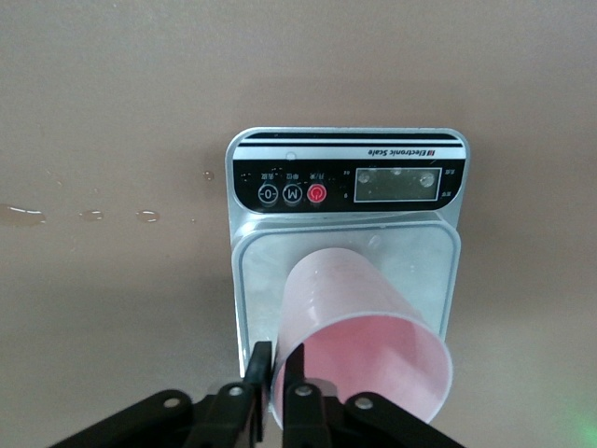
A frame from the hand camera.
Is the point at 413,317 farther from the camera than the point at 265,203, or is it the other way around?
the point at 265,203
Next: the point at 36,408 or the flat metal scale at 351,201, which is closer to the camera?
the flat metal scale at 351,201
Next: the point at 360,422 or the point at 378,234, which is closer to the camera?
the point at 360,422
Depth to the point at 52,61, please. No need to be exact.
19 centimetres
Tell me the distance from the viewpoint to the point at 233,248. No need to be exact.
22 centimetres
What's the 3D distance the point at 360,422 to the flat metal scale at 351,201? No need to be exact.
13 centimetres
